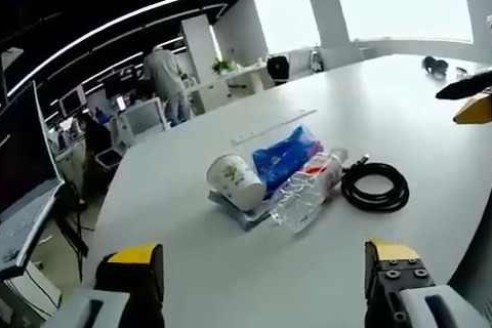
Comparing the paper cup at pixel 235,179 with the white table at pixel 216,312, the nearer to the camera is the white table.
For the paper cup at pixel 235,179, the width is 6.0 cm.
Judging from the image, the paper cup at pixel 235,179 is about 10.0 cm long.
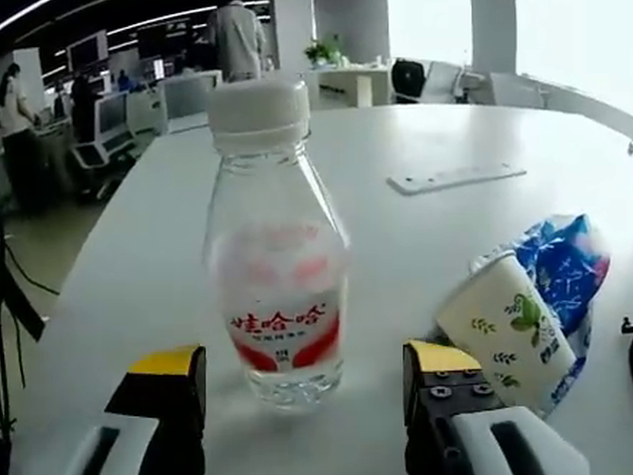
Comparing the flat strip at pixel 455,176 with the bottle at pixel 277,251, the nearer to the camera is the bottle.
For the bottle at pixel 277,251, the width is 5.1 cm.
